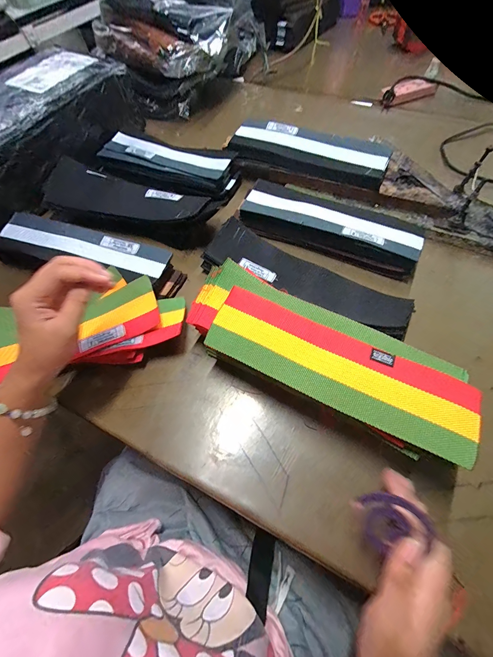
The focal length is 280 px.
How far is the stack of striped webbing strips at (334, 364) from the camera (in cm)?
30.3
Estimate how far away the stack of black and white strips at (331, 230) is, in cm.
45.0
